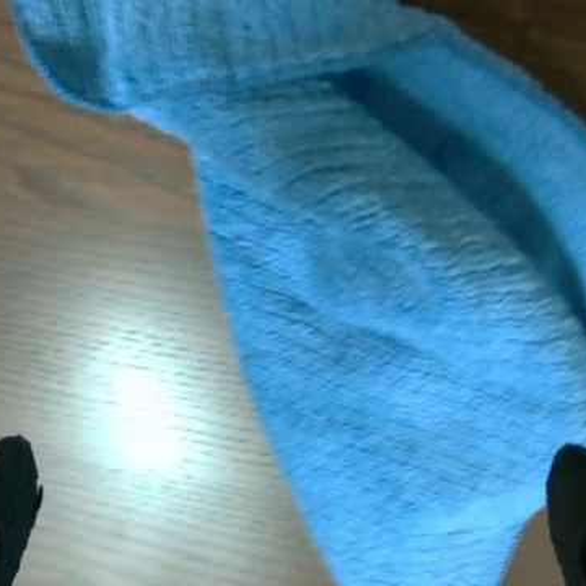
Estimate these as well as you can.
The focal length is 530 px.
Distance the end effector must still advance to draw even with the cloth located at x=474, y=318? Report lengths in mm.

100

Looking at the image, how far left or right of the fingertips is the cloth? Report lengths in mm.

right by 68

